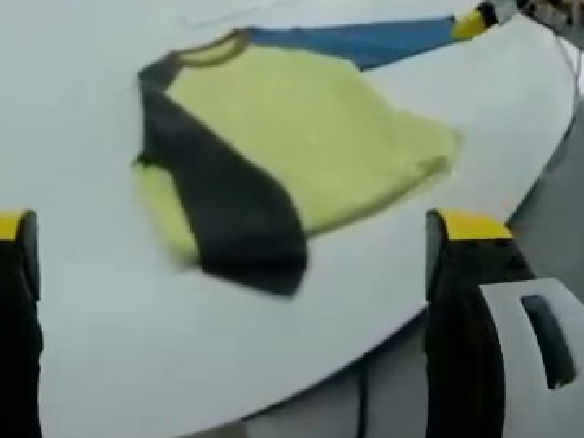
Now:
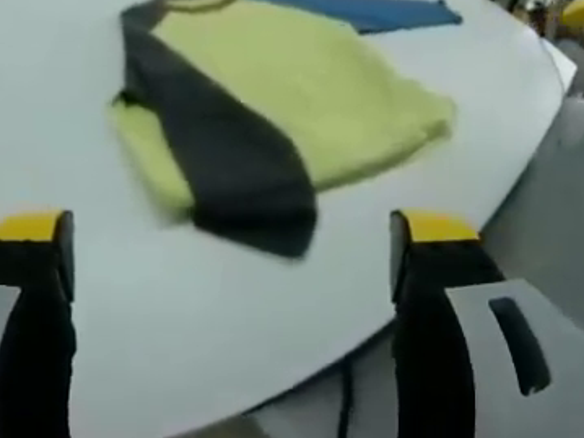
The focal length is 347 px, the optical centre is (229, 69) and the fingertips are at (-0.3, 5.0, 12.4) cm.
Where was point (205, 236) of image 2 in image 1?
[210, 280]
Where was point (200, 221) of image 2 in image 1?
[205, 267]
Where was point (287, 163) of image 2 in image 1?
[282, 213]
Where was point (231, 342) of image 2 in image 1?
[229, 365]
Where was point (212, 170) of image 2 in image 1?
[216, 222]
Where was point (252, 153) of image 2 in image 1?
[251, 205]
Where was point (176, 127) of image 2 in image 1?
[186, 185]
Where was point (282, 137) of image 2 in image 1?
[279, 188]
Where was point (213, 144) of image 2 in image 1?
[218, 198]
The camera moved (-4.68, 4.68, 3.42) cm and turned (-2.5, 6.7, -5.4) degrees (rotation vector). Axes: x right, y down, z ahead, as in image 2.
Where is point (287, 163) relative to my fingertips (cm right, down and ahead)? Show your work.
Match in image 1: (282, 213)
Lens distortion: small
Without the rotation = (282, 213) rotated by (2.5, -6.7, 5.4) degrees = (228, 197)
Shift in x = 228 - 287 = -59 px
Pixels from centre = 228 - 229 = -1 px
Depth = (focal length × move right - pixels from centre × move ahead) / shift = (347 × (-4.68) - (-1) × 3.42) / (-59) = (-1623.96 - (-3.42)) / (-59) = -1620.54 / (-59) = 27.5 cm
Right of the camera ≈ 4.8 cm
Down from the camera ≈ 7.8 cm
From the fingertips = (right, down, depth) - fingertips = (4.8, 7.8, 27.5) - (-0.3, 5.0, 12.4) = (5.1, 2.8, 15.1) cm
Between the fingers? no
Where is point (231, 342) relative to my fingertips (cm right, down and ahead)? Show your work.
Match in image 1: (229, 365)
Lens distortion: too large to triangulate
Depth ≈ 17.0 cm
Right of the camera ≈ 0.2 cm
Down from the camera ≈ 17.4 cm
From the fingertips = (right, down, depth) - fingertips = (0.2, 17.4, 17.0) - (-0.3, 5.0, 12.4) = (0.5, 12.4, 4.6) cm
Between the fingers? no
